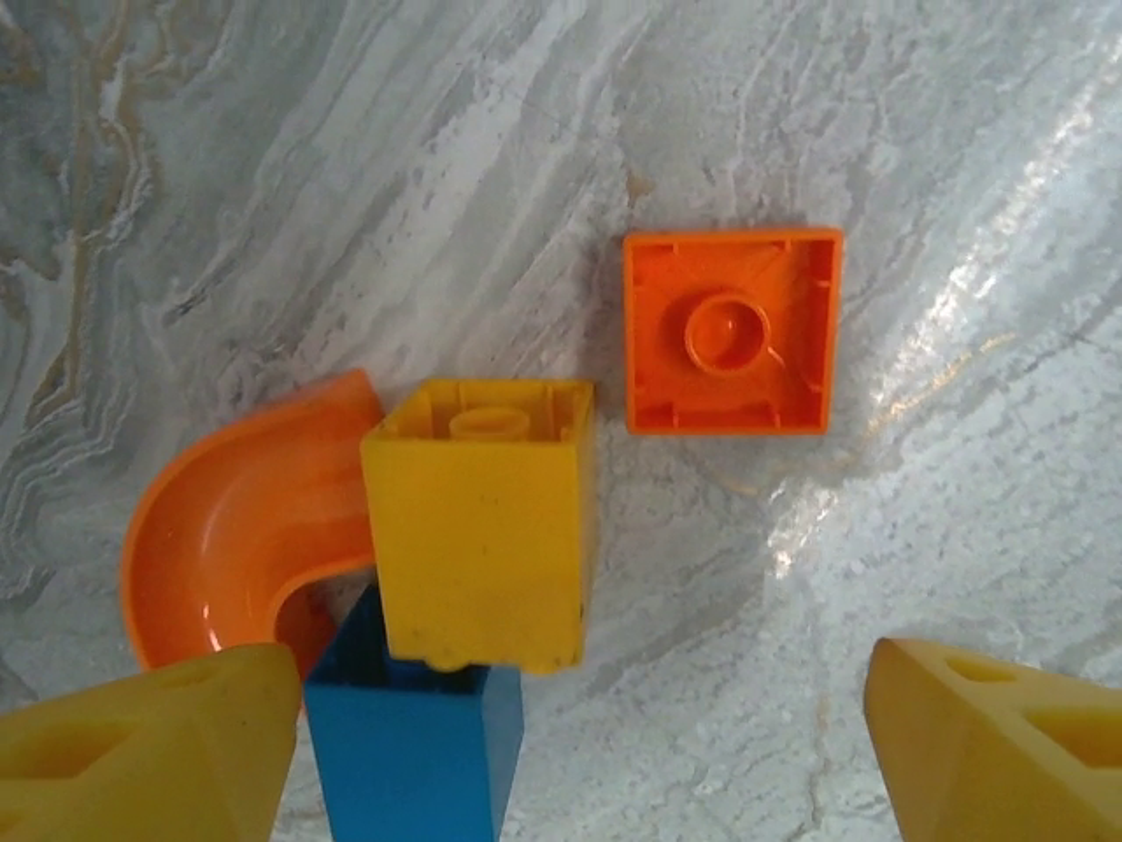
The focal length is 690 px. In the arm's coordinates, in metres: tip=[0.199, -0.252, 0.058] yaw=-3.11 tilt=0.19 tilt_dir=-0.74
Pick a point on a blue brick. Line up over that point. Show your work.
Blue brick: pixel (414, 744)
Spot straight below the gripper: (591, 622)
Error right in the image ≈ -0.031 m
Error up in the image ≈ -0.027 m
Image right, in the arm's axes = (cos(yaw), sin(yaw)) = (cos(-3.11), sin(-3.11)) = (-1.000, -0.032)
Image up, in the arm's axes = (-sin(yaw), cos(yaw)) = (0.032, -1.000)
Move = error right × image right + error up × image up = -0.031 × (-1.000, -0.032) + (-0.027) × (0.032, -1.000) = (0.030, 0.028) m
Goal = tip + move = (0.199, -0.252) + (0.030, 0.028) = (0.229, -0.224) m
Distance to move = √(0.030² + 0.028²) = 0.041 m
Lined up before the move (within 0.02 m)? 0.041 ≥ 0.02, so no
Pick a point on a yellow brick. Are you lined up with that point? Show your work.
Yellow brick: pixel (481, 465)
Spot straight below the gripper: (591, 622)
Error right in the image ≈ -0.016 m
Error up in the image ≈ 0.026 m
Image right, in the arm's axes = (cos(yaw), sin(yaw)) = (cos(-3.11), sin(-3.11)) = (-1.000, -0.032)
Image up, in the arm's axes = (-sin(yaw), cos(yaw)) = (0.032, -1.000)
Move = error right × image right + error up × image up = -0.016 × (-1.000, -0.032) + 0.026 × (0.032, -1.000) = (0.017, -0.025) m
Goal = tip + move = (0.199, -0.252) + (0.017, -0.025) = (0.216, -0.277) m
Distance to move = √(0.017² + (-0.025)²) = 0.030 m
Lined up (within 0.02 m)? 0.030 ≥ 0.02, so no
